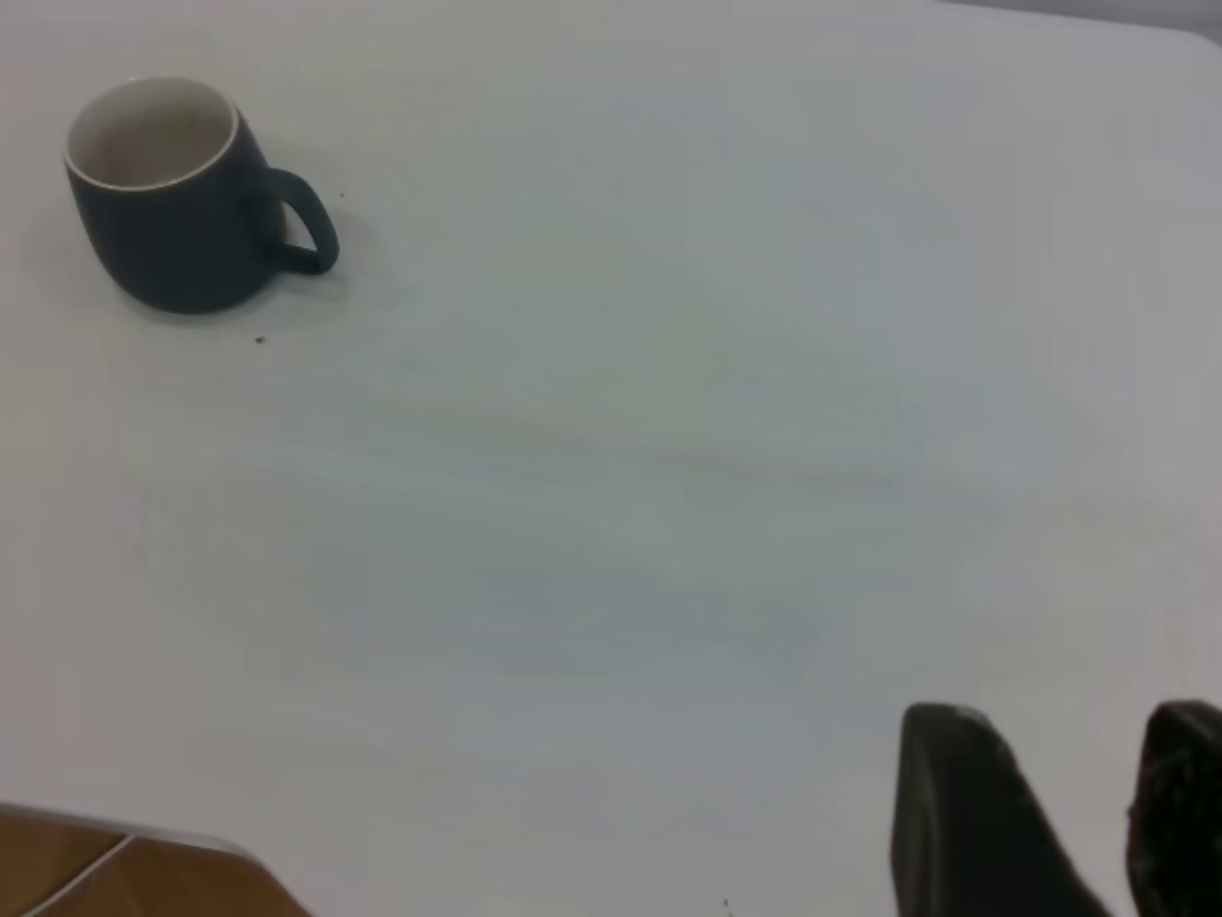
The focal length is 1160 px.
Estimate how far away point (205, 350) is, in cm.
57.1
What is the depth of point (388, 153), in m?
0.638
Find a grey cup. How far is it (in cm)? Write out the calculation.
Position in the image: (174, 213)
Edges: (87, 229), (266, 162)
Size in the image = sqrt((266 - 87)**2 + (229 - 162)**2) = 191 px
Actual size ~ 8.7 cm
Depth = focal length * actual size / size in the image = 1160 * 8.7 / 191 = 52.8 cm
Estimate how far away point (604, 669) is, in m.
0.485
